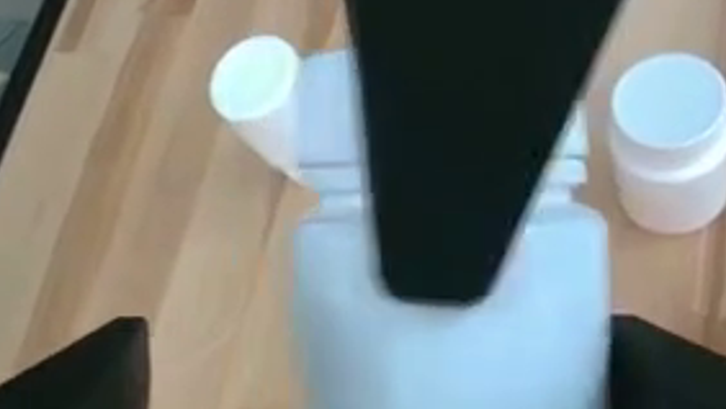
From where the picture was taken, the spot at pixel (57, 88) is about 48.1 cm away.
Depth-wise, of the spot at pixel (585, 358) and the spot at pixel (163, 397), the nearer is the spot at pixel (585, 358).
Straight-line distance, the spot at pixel (81, 181) to the spot at pixel (181, 42): 9.4 cm.
In terms of distance to the camera, between the spot at pixel (374, 309) and the spot at pixel (181, 42) the larger belongs to the spot at pixel (181, 42).
